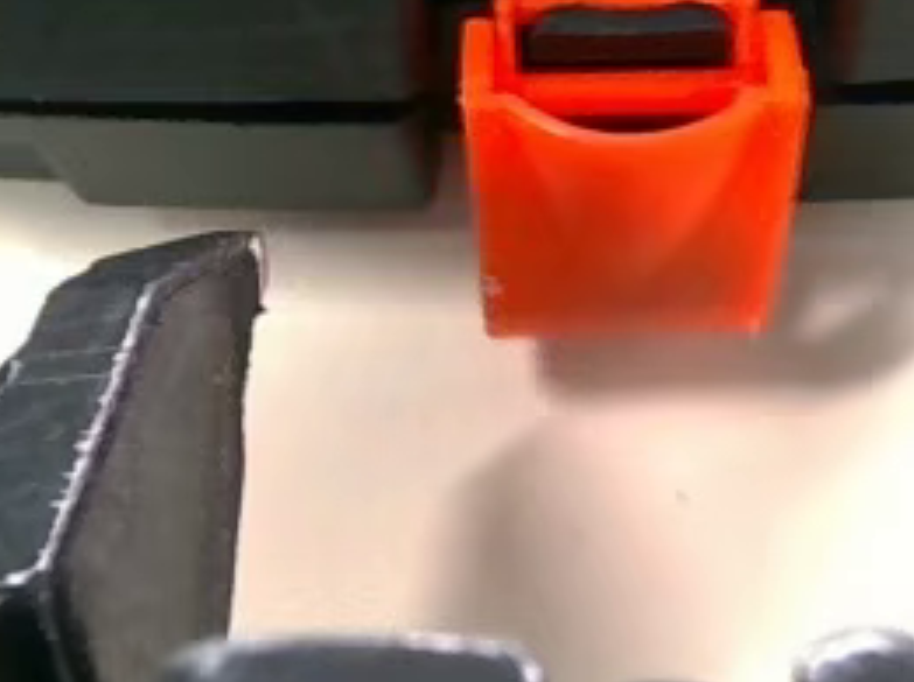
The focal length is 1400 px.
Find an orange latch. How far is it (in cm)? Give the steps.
Pixel: (621, 176)
Edge pixels: (464, 154), (807, 145)
Span in the image = sqrt((807 - 464)**2 + (154 - 145)**2) = 343 px
Actual span ~ 2.7 cm
Distance from the camera = focal length * actual span / span in the image = 1400 * 2.7 / 343 = 11.0 cm
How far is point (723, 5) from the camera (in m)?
0.112
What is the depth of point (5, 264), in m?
0.153
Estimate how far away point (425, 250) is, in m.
0.149
